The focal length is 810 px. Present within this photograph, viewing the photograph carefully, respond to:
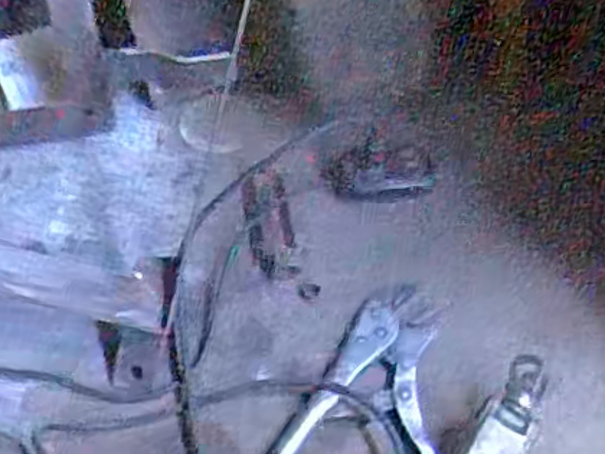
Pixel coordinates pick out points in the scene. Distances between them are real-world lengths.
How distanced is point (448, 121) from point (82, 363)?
380mm

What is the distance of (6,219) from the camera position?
0.751 m

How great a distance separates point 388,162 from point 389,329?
0.169m

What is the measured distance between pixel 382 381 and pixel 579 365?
166 mm

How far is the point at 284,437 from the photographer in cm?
62.8

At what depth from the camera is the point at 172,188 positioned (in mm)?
777

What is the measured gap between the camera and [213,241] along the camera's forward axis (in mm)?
740

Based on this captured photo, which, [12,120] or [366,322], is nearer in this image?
[366,322]

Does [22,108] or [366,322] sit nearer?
[366,322]

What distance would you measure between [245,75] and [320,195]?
0.442 feet

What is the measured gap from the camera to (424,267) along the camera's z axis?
2.391 ft

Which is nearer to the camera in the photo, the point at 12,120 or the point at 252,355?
the point at 252,355

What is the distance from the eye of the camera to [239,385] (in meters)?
0.661

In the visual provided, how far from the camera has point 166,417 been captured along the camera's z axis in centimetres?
65.0

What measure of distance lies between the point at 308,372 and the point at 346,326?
5.5 centimetres

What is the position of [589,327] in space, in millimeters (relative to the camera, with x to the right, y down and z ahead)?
(246, 86, 683)

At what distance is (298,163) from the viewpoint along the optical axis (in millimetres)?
779

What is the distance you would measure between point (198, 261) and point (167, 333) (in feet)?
0.323

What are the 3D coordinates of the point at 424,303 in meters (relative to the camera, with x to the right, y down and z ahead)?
(0.107, 0.067, 0.704)

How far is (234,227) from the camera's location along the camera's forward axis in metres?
0.743

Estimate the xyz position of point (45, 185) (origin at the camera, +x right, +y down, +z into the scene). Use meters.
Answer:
(-0.242, -0.039, 0.773)
